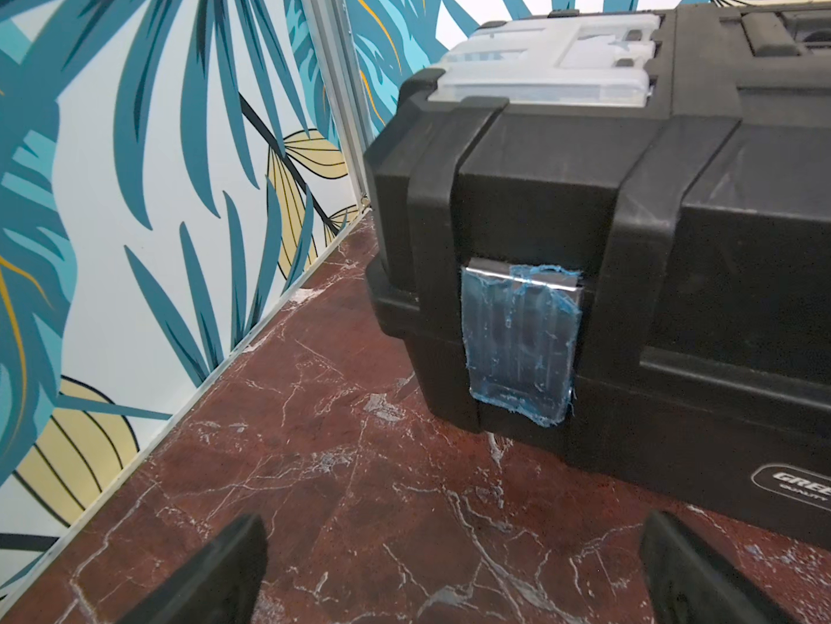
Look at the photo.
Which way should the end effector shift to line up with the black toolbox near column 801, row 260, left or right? Right.
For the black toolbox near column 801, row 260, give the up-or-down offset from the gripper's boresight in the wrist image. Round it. 0.05 meters up.
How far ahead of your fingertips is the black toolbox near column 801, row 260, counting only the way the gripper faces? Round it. 0.04 meters.
